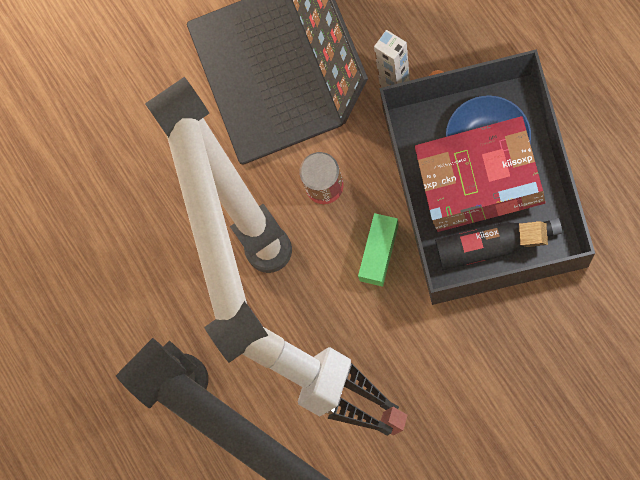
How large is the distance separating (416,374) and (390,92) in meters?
0.530

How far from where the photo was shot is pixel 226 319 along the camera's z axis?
1.965 metres

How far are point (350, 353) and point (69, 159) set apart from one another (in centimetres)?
68.3

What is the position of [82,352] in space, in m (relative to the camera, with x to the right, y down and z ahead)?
(-0.454, 0.215, 2.498)

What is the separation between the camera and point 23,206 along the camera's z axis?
257.8cm

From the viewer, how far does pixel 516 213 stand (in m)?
2.475

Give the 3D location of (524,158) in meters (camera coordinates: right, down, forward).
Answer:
(0.371, -0.148, 2.370)

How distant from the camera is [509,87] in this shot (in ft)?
8.312

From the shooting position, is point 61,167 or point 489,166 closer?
point 489,166

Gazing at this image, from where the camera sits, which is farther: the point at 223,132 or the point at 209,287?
the point at 223,132

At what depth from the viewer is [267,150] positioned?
8.342ft

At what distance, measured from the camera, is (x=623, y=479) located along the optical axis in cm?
234.7

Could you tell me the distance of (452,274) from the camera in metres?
2.460

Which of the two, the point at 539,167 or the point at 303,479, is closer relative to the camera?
the point at 303,479

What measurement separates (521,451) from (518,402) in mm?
89

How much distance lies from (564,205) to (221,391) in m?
0.736

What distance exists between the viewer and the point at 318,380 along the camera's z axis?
6.549ft
